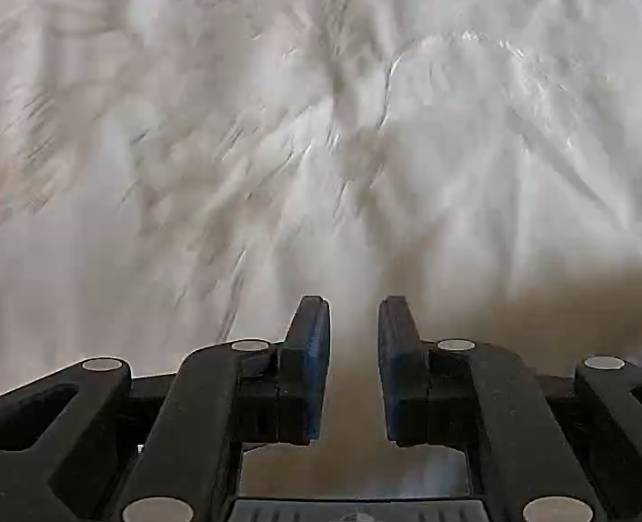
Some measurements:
Question: Identify the one closer to the camera: point (119, 509) or point (299, 111).
Answer: Point (119, 509).

Question: How far does the camera sit from point (355, 358)?
Answer: 203 millimetres.

Question: Please tell me the depth of point (295, 458) as seen from the camera.
Answer: 198 millimetres.

Question: Estimate the camera's range to point (349, 451).
Answer: 197 millimetres.

